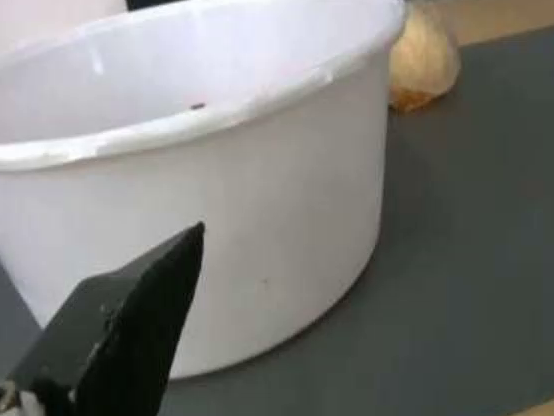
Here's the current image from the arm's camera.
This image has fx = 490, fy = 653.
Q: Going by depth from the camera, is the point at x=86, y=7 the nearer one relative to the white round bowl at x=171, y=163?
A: no
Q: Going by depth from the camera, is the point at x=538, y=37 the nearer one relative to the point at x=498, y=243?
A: no
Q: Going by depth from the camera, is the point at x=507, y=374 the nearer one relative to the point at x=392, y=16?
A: yes
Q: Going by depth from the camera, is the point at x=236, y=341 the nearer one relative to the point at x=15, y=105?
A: yes
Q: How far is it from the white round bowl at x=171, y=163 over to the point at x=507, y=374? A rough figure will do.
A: ~134 mm
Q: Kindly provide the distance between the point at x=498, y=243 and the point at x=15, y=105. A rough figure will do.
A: ~266 mm
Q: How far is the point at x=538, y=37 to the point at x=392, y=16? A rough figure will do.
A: ~349 mm
